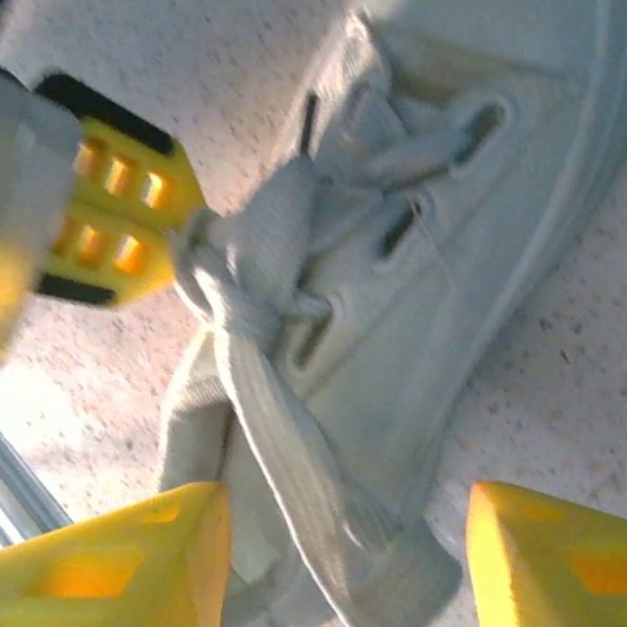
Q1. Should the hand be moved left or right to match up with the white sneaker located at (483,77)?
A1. Right

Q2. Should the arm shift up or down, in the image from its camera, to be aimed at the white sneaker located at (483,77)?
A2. Up

